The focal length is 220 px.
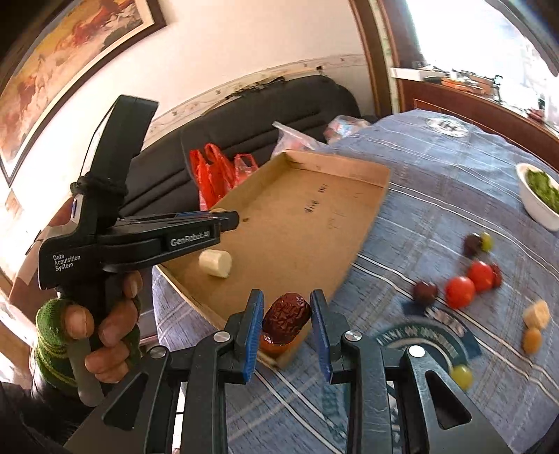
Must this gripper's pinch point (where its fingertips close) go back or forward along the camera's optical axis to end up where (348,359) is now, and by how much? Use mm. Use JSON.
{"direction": "back", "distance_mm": 59}

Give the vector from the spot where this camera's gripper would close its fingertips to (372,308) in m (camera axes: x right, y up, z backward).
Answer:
(0.084, -0.031, -0.063)

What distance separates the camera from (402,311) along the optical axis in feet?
0.589

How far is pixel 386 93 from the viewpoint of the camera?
108.9 cm

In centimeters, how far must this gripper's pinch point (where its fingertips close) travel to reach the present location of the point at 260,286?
11.5

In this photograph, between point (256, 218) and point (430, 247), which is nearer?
point (430, 247)

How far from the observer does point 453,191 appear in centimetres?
25.6

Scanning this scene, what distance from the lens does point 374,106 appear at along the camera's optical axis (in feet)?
4.135

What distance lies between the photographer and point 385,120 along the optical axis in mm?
489

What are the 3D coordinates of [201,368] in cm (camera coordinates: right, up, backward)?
(-2.9, -4.4, -6.0)

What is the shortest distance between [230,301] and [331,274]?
117 millimetres

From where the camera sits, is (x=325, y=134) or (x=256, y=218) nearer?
(x=256, y=218)

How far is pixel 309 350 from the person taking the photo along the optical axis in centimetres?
18.2

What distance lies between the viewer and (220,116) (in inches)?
39.13

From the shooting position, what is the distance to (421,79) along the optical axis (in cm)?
63.4

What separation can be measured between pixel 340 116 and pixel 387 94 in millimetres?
603

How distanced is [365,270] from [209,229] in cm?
17.1

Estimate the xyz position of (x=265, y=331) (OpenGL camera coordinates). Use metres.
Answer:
(-0.011, -0.050, -0.111)

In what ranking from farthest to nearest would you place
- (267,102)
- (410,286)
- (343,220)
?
(267,102) → (343,220) → (410,286)

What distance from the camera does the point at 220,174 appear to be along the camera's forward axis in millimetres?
1002

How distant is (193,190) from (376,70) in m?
1.360

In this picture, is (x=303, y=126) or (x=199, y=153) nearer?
(x=199, y=153)

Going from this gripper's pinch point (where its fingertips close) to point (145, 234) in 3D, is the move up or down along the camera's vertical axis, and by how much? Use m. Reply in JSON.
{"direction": "up", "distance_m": 0.039}

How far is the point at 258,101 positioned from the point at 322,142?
42.8cm

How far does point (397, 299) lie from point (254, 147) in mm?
1069

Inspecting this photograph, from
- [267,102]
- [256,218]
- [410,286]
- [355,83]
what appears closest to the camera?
[410,286]

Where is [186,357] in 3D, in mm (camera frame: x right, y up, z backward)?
(-39, -46, -69)
